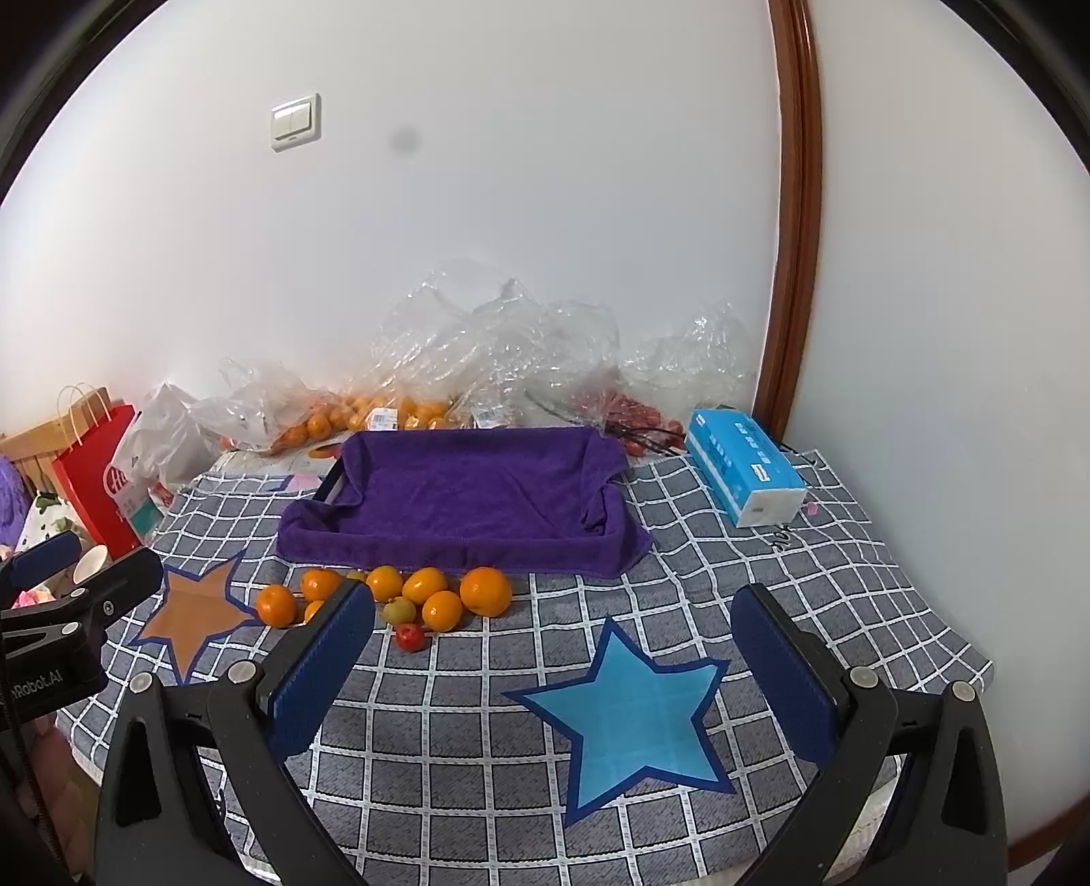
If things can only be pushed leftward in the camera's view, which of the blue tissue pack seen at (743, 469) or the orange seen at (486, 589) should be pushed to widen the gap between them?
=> The orange
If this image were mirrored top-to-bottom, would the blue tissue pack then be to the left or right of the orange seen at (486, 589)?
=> Right
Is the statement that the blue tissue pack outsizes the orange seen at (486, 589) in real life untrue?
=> No
